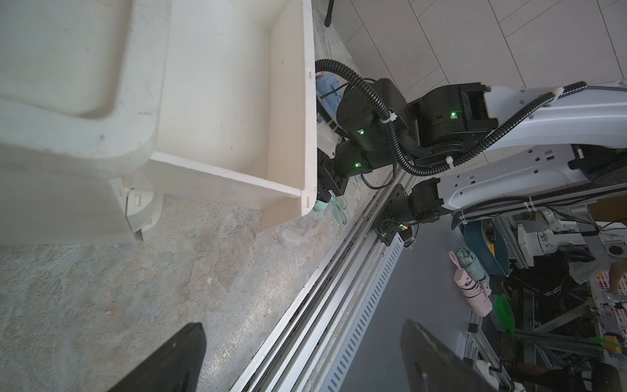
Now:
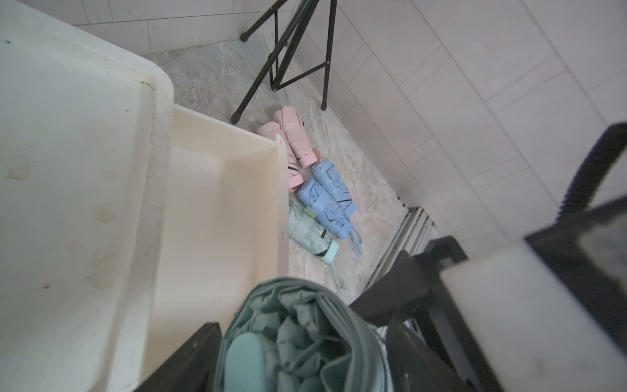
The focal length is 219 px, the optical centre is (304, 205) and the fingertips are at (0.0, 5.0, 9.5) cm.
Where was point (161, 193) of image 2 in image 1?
out of view
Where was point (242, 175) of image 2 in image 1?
[253, 30]
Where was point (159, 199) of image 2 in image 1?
out of view
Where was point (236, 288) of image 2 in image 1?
[248, 145]
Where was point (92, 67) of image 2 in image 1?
out of view
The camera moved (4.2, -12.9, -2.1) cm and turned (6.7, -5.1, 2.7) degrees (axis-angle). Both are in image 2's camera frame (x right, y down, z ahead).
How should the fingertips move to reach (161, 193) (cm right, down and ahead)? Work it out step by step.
In image 1: out of view, so can't triangulate
Depth by eye ≈ 18.2 cm
Right of the camera = (x - centre x) * depth / focal length = (161 - 304) * 18.2 / 219 = -11.9 cm
Down from the camera = (y - centre y) * depth / focal length = (193 - 205) * 18.2 / 219 = -1.0 cm
Offset = (right, down, depth) - fingertips = (-11.9, -1.0, 18.2) - (0.0, 5.0, 9.5) = (-11.9, -6.0, 8.7) cm
Between the fingers? no
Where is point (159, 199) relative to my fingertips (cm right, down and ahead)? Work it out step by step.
In image 1: out of view, so can't triangulate
Depth by eye ≈ 18.0 cm
Right of the camera = (x - centre x) * depth / focal length = (159 - 304) * 18.0 / 219 = -11.9 cm
Down from the camera = (y - centre y) * depth / focal length = (199 - 205) * 18.0 / 219 = -0.5 cm
Offset = (right, down, depth) - fingertips = (-11.9, -0.5, 18.0) - (0.0, 5.0, 9.5) = (-11.9, -5.5, 8.5) cm
Between the fingers? no
